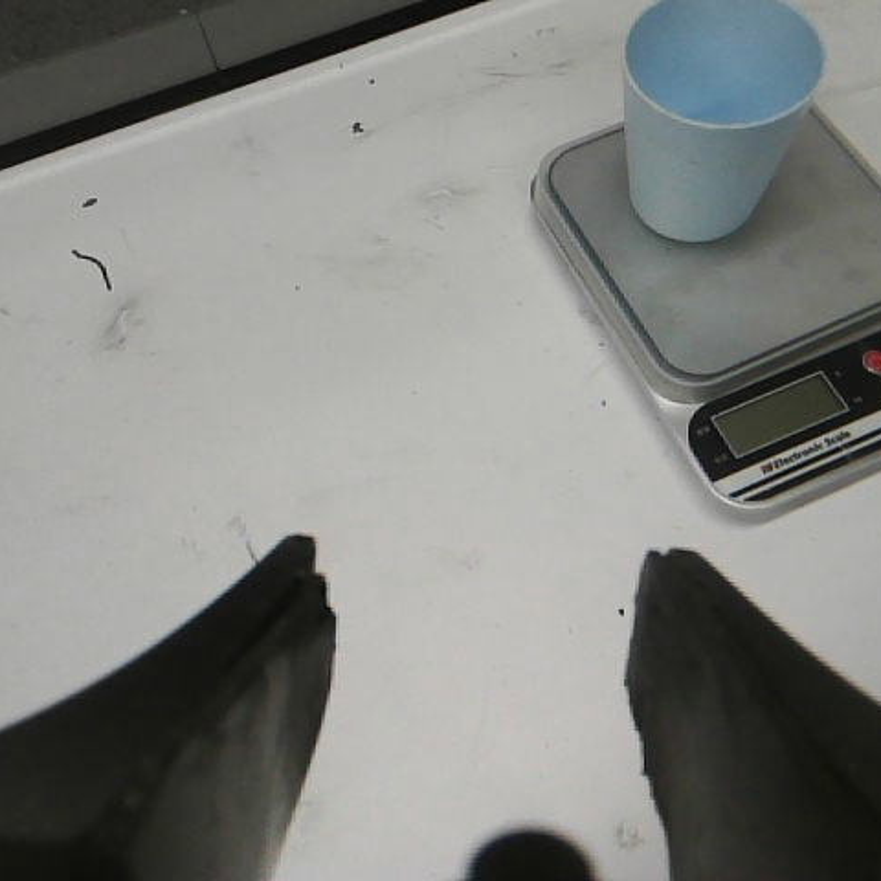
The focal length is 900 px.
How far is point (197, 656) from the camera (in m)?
0.086
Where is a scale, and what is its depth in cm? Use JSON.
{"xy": [802, 347], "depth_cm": 38.1}
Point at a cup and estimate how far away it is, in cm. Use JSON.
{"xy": [722, 72], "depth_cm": 37.9}
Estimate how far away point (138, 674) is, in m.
0.082
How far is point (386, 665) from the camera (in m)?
0.357
